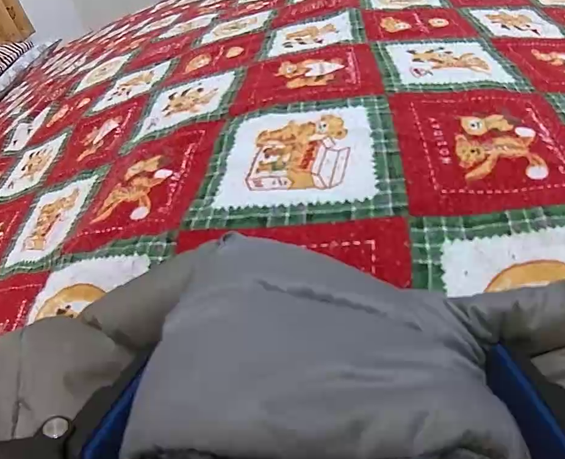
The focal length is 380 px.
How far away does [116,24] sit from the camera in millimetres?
823

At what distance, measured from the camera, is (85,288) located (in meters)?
0.17

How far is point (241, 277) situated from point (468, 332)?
6.4 centimetres

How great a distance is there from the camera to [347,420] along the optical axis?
0.204ft

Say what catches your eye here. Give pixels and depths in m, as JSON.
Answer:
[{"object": "grey padded jacket", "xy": [324, 373], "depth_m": 0.070}]

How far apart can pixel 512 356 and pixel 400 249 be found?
5.7 cm

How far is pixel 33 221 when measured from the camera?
25.0 cm

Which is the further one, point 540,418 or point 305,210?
point 305,210

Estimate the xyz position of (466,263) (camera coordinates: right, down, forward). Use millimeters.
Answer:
(63, 12, 118)

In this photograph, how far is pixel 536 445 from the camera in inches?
2.33

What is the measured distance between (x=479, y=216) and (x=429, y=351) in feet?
0.24

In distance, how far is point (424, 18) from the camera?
0.950 feet

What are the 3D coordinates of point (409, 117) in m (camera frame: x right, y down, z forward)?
(0.065, -0.059, 0.180)

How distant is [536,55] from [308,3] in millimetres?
283

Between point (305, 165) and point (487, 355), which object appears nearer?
point (487, 355)

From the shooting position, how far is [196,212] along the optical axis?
17.3 cm

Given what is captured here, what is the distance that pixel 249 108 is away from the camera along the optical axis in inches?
9.05

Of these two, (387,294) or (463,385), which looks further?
(387,294)
